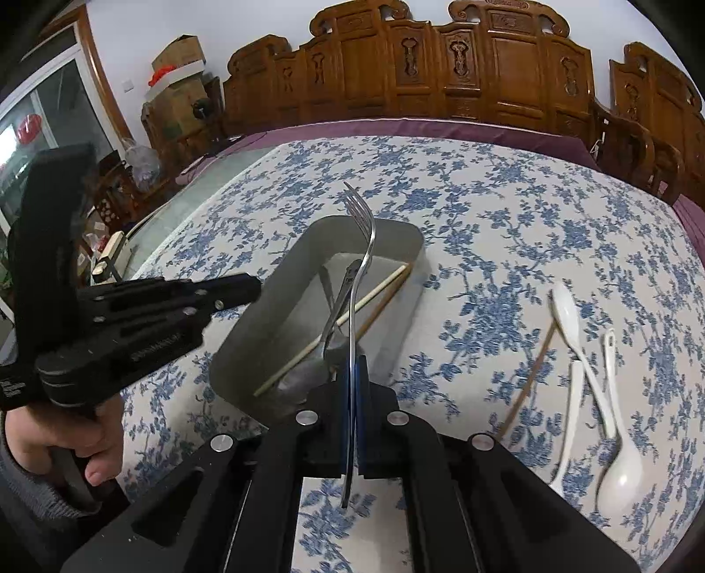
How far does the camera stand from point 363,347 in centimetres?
23.5

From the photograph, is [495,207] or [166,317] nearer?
[166,317]

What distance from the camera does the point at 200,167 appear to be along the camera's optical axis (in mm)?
1187

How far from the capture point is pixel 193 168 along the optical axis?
1.23 metres

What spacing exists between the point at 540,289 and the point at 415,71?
1169 millimetres

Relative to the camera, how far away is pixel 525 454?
146 millimetres

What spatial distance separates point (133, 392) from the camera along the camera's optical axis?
0.25 metres

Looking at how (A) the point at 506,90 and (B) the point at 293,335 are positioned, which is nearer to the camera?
(B) the point at 293,335

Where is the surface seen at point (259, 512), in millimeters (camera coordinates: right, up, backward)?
(-20, -47, -43)

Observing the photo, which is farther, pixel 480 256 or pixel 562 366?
pixel 480 256

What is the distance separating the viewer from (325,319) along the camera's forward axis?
26.3 centimetres

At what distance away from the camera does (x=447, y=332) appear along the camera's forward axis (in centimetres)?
22.8

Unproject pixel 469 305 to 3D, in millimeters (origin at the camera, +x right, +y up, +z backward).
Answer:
(113, -7, -240)

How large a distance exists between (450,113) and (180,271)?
1.16 meters

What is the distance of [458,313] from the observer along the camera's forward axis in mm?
237

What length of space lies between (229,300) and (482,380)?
19.5 cm

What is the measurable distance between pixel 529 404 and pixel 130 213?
5.818ft
